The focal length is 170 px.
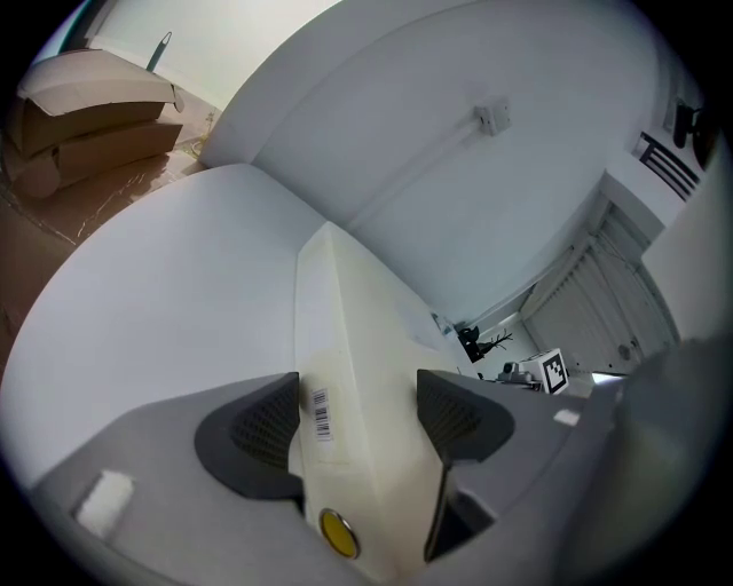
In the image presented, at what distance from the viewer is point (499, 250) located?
0.719 meters

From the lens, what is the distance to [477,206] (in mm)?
489

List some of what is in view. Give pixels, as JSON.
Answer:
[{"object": "board", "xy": [355, 332]}]

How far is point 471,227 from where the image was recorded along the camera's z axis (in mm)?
559

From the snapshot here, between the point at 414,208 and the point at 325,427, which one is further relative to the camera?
the point at 414,208

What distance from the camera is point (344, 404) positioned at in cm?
6.5

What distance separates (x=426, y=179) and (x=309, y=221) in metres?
0.317

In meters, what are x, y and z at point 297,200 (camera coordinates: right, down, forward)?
(-0.127, -0.170, 0.288)

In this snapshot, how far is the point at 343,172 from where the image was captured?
32.3 cm

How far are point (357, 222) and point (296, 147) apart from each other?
0.748ft

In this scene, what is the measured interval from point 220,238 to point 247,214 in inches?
2.45

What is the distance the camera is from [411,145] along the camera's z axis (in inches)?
12.07

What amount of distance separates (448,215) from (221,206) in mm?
564

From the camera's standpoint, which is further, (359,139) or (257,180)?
(359,139)

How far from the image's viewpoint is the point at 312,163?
289 millimetres

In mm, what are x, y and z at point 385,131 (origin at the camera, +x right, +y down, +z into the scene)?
(40, -324, 272)

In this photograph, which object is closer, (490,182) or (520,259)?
(490,182)

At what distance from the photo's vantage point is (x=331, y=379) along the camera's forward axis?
7.5 cm
